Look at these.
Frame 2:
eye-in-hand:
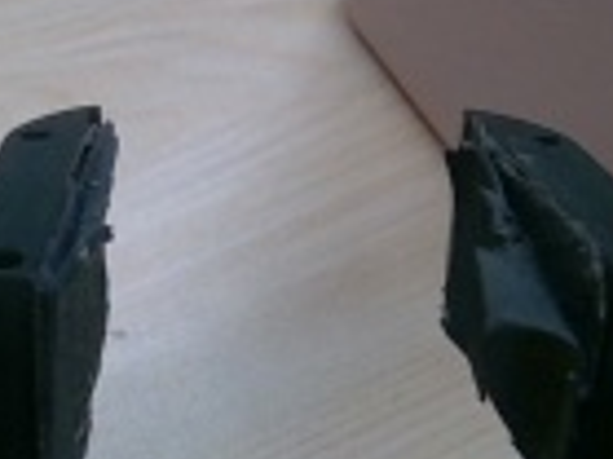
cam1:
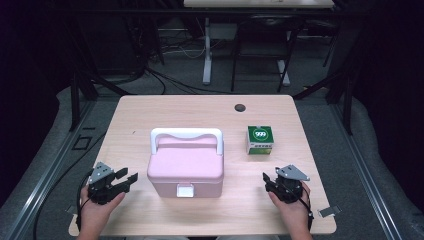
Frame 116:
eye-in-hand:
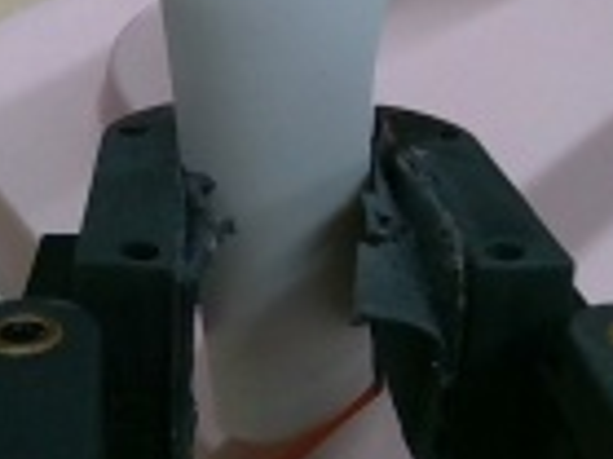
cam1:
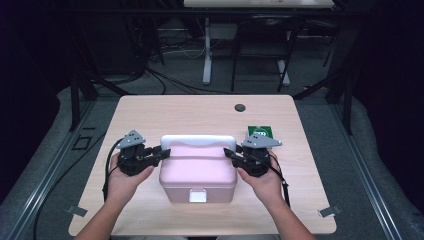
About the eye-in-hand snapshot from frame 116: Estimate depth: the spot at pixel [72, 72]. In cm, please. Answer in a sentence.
The spot at pixel [72, 72] sits about 16.8 centimeters away.
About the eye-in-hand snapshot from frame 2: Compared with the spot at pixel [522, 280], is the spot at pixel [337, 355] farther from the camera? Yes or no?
Yes.
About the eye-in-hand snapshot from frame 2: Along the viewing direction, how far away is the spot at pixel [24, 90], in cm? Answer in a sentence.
I'd say 20.7 centimeters.
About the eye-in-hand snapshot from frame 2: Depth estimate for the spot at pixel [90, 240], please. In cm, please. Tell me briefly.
About 8.5 centimeters.
